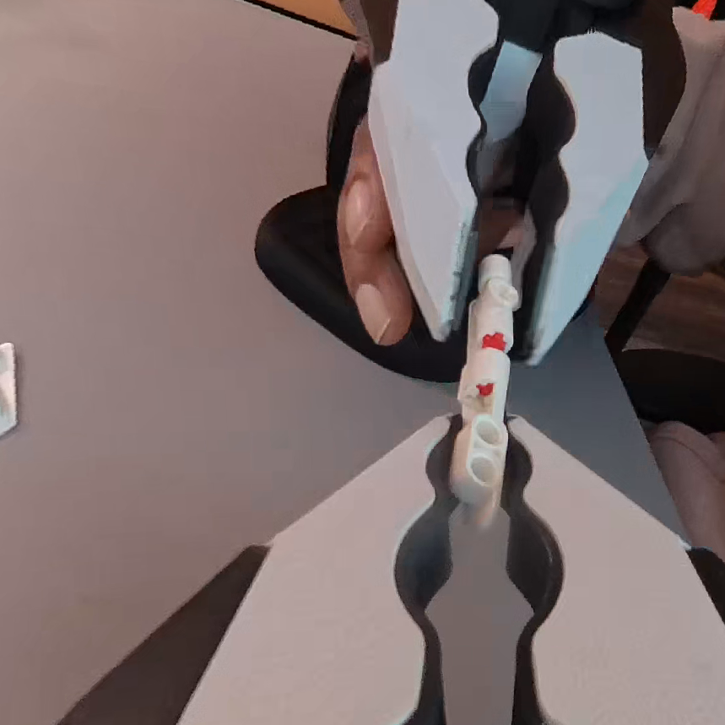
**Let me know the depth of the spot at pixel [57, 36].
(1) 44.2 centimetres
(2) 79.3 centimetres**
(1)

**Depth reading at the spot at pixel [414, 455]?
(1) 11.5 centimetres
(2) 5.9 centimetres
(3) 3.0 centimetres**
(1)

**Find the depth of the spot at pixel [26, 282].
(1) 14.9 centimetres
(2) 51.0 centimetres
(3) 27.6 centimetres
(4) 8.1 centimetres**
(3)

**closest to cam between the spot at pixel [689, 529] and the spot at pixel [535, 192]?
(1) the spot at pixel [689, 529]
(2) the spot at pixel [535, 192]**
(2)

